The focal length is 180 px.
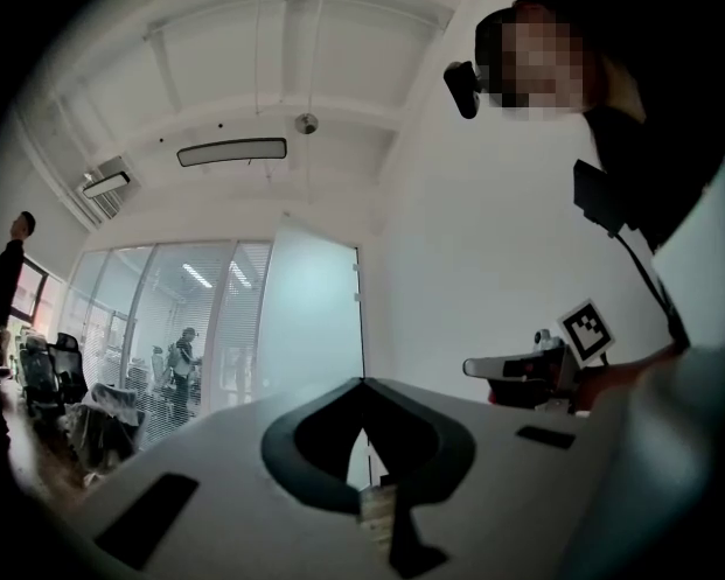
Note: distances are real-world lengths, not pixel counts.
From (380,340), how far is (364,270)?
74.6cm

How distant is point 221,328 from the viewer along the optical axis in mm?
1328

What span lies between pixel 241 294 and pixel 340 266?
1.00m

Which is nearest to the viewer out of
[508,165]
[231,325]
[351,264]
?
[508,165]

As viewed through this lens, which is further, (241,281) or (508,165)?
(241,281)

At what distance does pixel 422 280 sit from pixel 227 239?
204.8 cm

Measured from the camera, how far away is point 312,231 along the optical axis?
155.2cm

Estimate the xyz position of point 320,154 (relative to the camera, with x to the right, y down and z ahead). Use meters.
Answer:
(-0.613, -1.956, 2.148)

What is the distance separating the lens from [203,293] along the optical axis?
4.574ft

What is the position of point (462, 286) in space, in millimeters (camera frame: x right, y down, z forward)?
(533, -19, 857)

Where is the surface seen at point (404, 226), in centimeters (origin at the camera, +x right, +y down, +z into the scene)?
(38.8, -58.7, 155.6)

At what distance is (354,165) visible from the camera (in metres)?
2.37

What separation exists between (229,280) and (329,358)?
49.17 inches

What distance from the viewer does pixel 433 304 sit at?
107.3cm

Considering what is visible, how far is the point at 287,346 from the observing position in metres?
1.08

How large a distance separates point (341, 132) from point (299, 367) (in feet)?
8.94

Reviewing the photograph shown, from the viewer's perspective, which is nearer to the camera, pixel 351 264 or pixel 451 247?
pixel 451 247

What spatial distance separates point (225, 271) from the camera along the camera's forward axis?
1531mm

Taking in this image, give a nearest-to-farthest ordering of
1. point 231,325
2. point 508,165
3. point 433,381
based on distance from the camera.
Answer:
point 508,165
point 433,381
point 231,325

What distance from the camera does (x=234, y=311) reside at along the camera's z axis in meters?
1.42

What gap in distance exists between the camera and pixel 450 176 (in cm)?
98.3

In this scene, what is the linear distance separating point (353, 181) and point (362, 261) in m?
1.48

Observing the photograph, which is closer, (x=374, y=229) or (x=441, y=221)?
(x=441, y=221)
